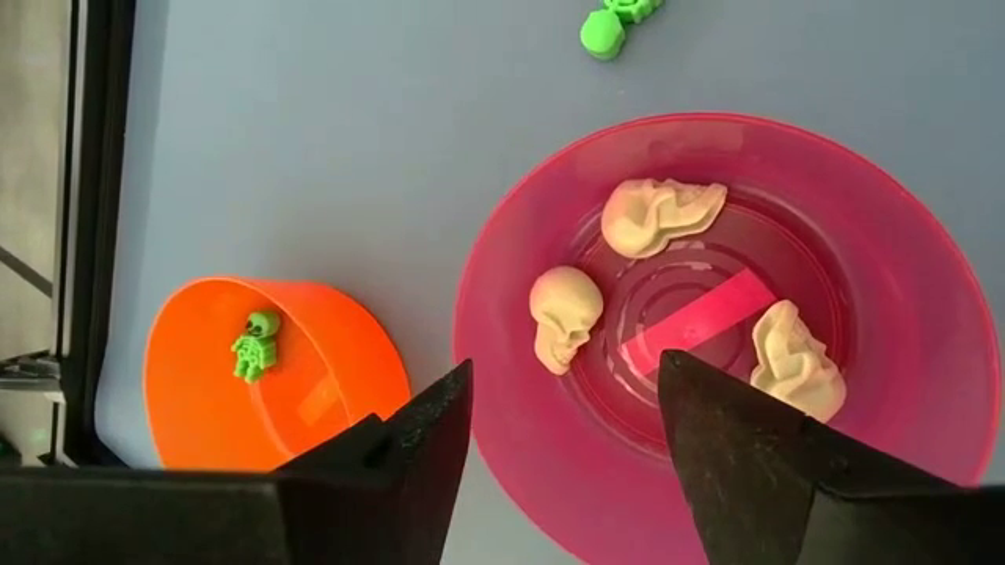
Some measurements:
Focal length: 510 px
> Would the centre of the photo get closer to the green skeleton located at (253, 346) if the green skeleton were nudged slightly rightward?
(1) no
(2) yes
2
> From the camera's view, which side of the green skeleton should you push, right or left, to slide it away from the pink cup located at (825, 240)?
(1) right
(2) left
1
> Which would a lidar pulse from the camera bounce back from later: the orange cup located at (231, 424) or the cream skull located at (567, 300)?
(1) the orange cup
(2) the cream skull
1
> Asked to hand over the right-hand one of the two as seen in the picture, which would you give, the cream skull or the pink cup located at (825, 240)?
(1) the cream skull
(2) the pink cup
2
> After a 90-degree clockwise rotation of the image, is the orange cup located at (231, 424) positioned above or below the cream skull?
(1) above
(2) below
1
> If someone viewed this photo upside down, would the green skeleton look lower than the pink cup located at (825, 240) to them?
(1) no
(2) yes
1
